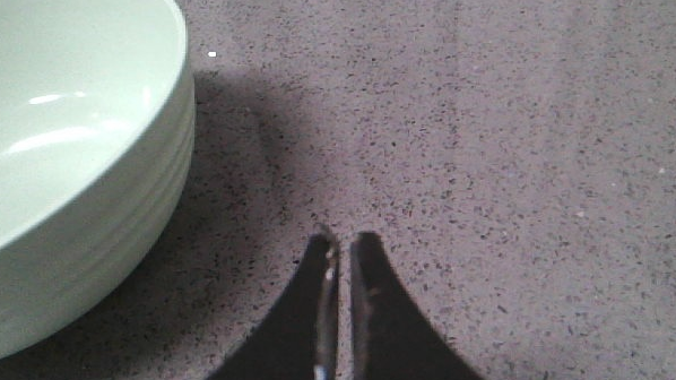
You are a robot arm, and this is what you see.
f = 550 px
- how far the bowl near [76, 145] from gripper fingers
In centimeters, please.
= 22.9
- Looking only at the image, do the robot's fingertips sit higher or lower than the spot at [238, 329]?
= higher
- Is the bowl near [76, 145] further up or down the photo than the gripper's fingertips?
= up
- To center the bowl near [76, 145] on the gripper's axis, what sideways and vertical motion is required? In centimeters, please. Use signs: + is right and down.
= (-13.9, 4.5)
